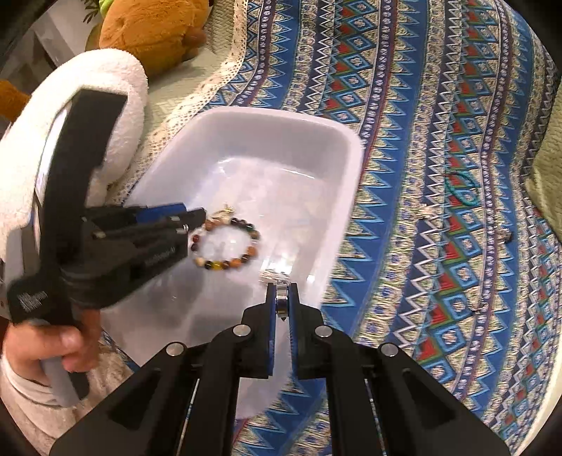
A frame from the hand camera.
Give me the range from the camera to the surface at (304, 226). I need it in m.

About 0.235 m

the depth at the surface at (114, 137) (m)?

About 0.153 m

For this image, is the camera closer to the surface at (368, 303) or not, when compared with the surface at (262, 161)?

Yep

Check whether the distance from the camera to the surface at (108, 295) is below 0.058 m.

Nope

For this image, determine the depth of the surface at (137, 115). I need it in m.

About 0.179 m

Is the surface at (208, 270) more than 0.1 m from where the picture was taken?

Yep

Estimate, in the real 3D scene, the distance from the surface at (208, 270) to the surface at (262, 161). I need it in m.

About 0.158 m

